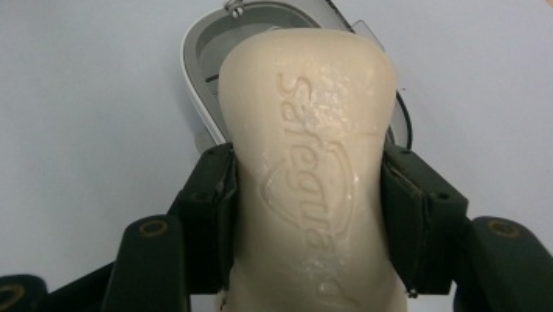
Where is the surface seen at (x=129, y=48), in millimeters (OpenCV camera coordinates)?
(-99, -72, 225)

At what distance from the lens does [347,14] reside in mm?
235

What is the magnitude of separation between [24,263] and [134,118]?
104 mm

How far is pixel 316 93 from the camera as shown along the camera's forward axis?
7.3 cm

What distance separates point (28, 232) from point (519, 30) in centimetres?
34.8

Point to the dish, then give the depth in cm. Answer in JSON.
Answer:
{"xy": [208, 50], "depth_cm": 17.6}

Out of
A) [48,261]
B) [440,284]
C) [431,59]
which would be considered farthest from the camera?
[431,59]

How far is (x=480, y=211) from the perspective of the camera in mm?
208

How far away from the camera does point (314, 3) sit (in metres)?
0.18

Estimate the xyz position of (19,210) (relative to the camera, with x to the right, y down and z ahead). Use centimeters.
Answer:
(-15.4, 3.3, 20.1)

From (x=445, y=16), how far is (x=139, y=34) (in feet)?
0.70

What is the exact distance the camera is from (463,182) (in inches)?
8.32

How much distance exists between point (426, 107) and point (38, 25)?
268 mm

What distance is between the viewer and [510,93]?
22.5cm

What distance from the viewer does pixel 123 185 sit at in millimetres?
206

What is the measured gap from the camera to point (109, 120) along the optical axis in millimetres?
214

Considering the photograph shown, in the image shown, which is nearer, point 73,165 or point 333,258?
point 333,258

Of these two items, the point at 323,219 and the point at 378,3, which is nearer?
the point at 323,219
